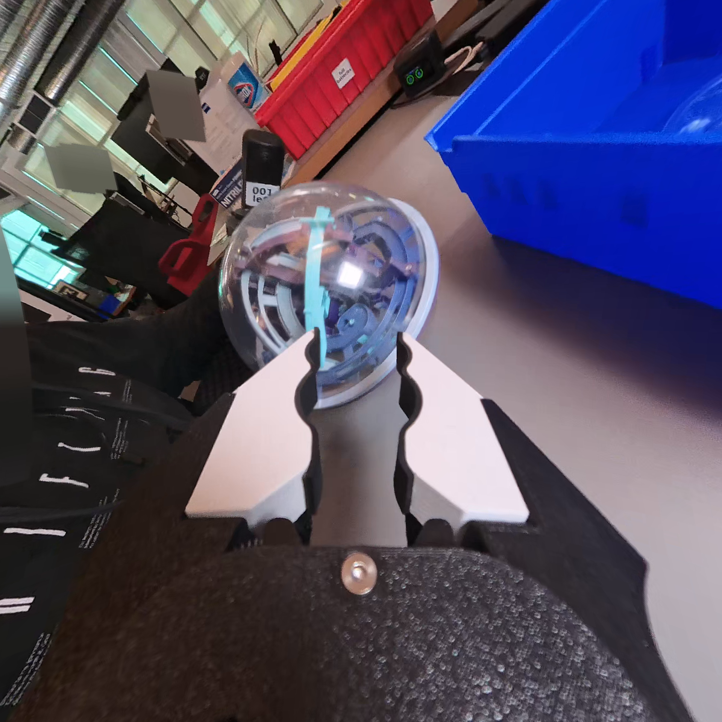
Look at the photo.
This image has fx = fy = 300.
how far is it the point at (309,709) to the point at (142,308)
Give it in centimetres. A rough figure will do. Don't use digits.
four hundred eleven centimetres
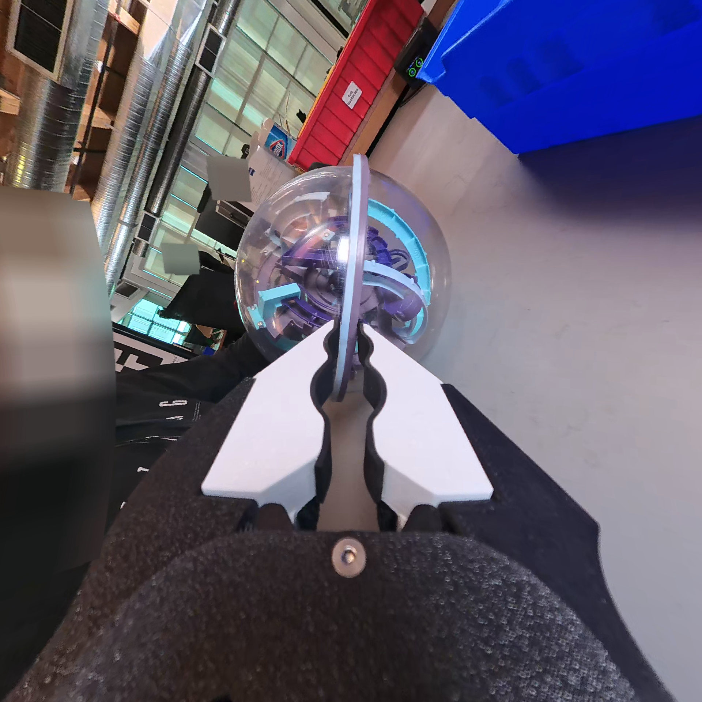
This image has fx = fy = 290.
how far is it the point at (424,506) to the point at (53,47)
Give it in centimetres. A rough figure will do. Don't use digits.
three hundred ninety-nine centimetres
